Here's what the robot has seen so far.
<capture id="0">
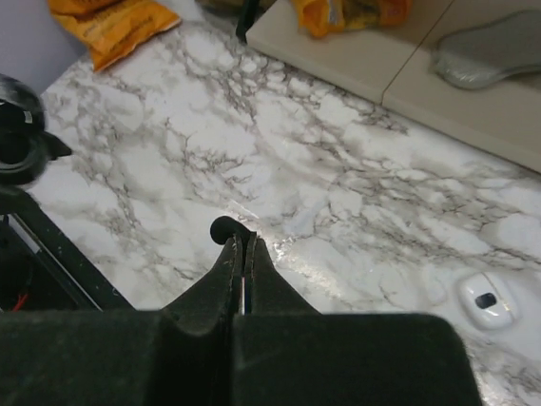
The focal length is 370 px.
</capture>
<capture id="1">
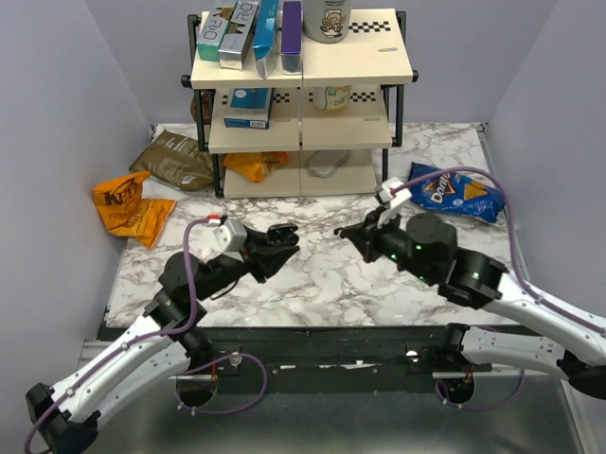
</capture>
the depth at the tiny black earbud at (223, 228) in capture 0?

15.6 centimeters

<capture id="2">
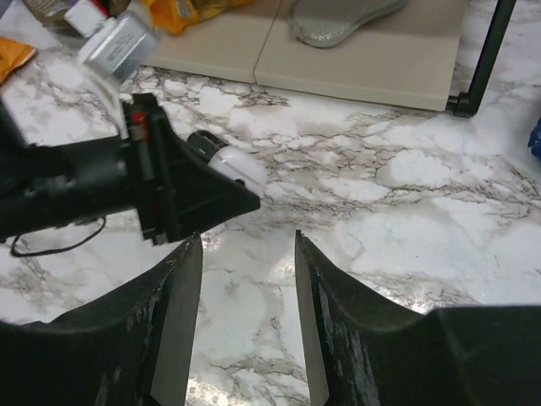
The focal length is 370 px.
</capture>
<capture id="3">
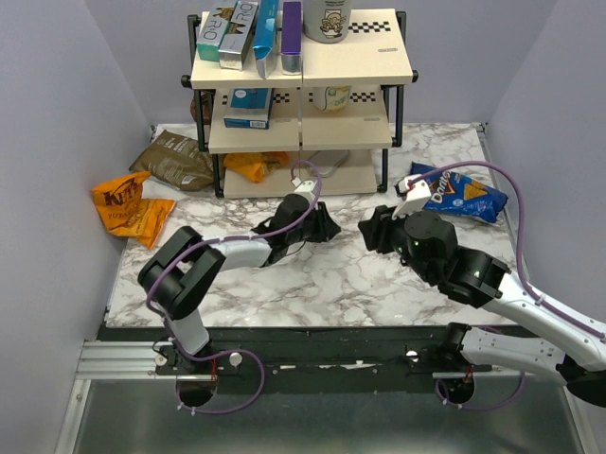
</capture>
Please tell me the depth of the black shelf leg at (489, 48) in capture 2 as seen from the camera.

38.4 centimeters

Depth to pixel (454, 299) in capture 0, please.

38.8 centimeters

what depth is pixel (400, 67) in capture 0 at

48.1 centimeters

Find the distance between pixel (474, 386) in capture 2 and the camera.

3.1 centimeters

